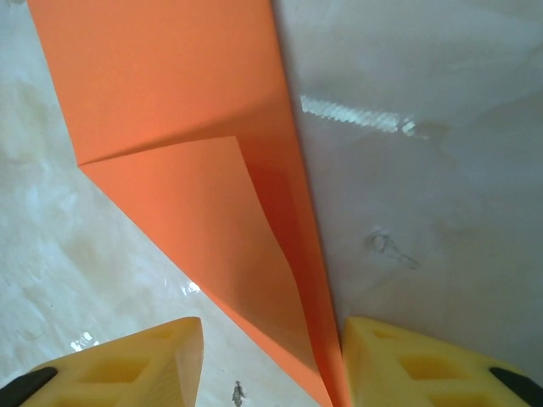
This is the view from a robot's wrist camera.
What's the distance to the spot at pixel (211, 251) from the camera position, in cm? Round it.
~11 centimeters
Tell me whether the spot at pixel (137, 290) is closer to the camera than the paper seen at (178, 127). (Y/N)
N
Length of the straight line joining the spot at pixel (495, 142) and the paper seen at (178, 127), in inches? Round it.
~3 inches
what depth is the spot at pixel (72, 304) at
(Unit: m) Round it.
~0.16 meters
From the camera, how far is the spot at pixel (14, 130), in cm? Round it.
~15 centimeters
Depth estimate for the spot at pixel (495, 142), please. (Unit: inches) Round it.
~3 inches
